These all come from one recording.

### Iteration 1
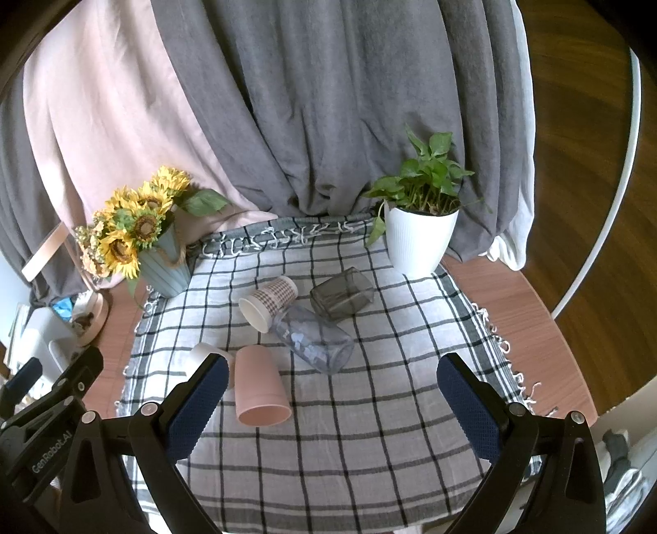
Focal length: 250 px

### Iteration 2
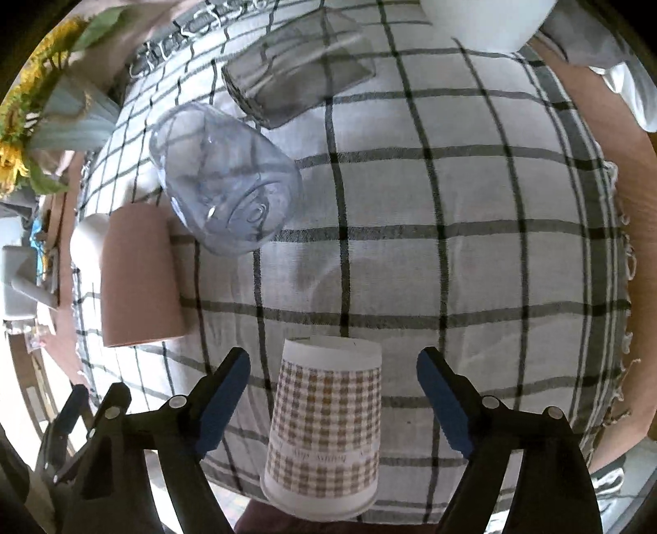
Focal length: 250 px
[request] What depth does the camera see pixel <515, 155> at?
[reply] 121mm
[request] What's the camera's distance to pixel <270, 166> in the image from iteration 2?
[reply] 111mm
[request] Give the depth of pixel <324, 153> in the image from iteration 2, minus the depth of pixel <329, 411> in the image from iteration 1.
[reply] -172mm
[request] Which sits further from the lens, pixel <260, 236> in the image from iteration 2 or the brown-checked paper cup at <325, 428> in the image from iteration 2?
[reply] Pixel <260, 236> in the image from iteration 2
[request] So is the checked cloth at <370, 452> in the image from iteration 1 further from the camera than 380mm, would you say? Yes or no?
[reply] No
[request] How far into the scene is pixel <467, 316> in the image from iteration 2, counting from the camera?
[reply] 134mm
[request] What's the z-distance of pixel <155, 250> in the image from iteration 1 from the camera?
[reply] 409mm
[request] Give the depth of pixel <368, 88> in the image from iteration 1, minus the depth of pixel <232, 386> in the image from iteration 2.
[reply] 304mm
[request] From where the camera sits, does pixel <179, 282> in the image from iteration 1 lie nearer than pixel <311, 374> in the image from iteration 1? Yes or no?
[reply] No
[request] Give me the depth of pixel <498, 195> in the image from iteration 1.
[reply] 387mm
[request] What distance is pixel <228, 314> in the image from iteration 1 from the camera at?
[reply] 469mm
